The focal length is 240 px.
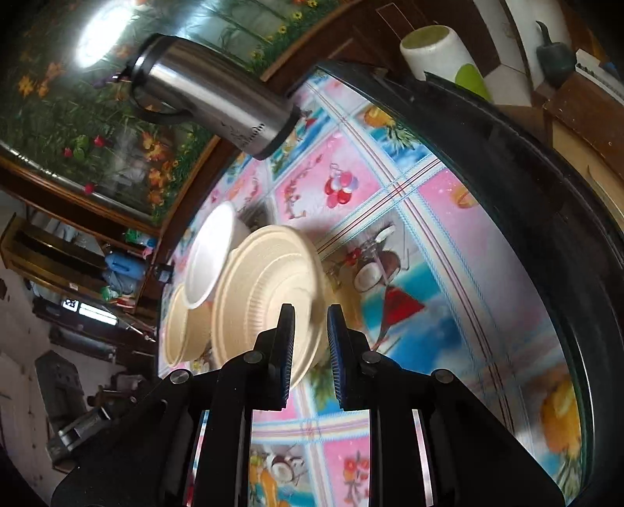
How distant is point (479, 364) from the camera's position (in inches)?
3.83

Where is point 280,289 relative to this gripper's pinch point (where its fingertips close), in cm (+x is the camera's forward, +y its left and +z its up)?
(11.0, 3.0, 0.2)

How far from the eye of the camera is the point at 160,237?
1.401 meters

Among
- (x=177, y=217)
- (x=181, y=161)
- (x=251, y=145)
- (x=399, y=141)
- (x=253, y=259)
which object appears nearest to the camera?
(x=399, y=141)

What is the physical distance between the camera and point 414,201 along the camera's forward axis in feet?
0.537

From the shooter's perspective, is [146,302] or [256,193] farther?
[146,302]

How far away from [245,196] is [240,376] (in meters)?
0.368

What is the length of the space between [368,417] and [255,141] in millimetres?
388

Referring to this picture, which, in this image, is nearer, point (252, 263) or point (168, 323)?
point (252, 263)

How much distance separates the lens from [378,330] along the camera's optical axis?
0.152 metres

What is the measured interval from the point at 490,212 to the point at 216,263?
35.0 cm

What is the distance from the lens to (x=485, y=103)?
0.148m

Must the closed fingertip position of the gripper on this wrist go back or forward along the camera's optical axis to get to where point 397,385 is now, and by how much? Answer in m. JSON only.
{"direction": "back", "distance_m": 0.068}

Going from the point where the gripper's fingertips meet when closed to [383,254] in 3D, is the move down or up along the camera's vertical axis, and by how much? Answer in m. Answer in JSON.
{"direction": "up", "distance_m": 0.036}

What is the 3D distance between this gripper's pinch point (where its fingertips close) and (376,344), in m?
0.054

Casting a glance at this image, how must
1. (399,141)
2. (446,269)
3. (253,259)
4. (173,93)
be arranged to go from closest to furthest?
(446,269) < (399,141) < (253,259) < (173,93)

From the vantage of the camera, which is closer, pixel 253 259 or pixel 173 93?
pixel 253 259

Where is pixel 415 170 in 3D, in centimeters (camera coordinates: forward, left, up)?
(16.9, -8.5, 6.7)

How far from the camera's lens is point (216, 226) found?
33.9 cm

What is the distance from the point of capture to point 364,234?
189mm

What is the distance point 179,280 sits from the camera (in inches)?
21.92

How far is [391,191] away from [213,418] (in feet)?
0.614

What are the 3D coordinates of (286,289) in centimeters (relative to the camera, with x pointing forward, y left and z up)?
(23.3, 2.2, -3.4)

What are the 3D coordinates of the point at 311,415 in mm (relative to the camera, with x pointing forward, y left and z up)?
(163, -2, -130)

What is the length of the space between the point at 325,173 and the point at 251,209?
5.92 inches

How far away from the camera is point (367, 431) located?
0.414ft

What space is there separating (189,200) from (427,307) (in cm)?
142.8
